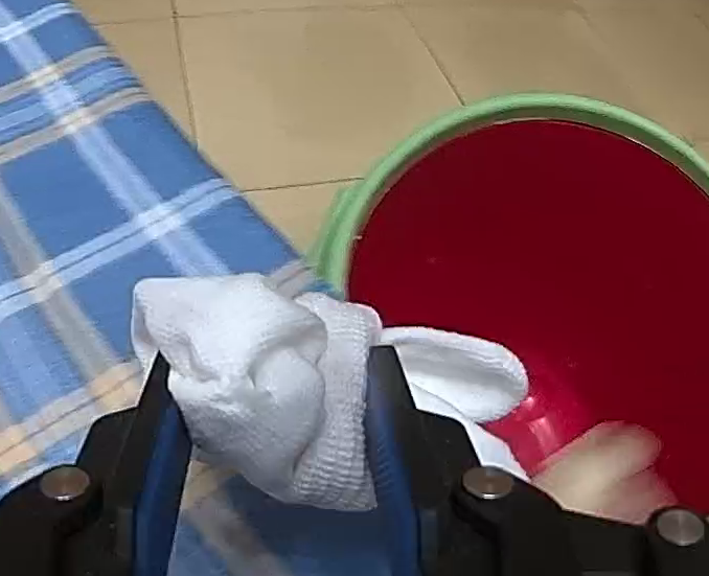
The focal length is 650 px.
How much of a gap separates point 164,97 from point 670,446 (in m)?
0.98

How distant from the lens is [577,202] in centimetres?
37.2

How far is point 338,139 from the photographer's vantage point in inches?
42.15

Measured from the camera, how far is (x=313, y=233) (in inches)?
37.25

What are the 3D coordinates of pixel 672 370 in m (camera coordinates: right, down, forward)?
(0.204, 0.058, 0.375)

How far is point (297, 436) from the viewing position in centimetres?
10.7

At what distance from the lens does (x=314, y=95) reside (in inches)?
44.29

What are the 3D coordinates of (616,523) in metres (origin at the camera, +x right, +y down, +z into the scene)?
(0.036, 0.033, 0.079)

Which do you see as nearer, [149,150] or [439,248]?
[149,150]

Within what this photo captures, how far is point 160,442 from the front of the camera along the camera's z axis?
0.295 feet

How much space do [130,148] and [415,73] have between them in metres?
1.06

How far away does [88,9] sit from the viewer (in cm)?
118.0

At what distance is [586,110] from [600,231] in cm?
8.6

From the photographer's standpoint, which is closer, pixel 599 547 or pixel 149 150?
pixel 599 547

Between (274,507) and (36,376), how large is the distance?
0.08 m

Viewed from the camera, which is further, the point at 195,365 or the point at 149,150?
the point at 149,150

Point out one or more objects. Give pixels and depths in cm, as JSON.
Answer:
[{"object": "crumpled white cloth", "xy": [262, 378], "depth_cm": 10.4}]

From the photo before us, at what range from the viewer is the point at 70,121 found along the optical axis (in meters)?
0.24
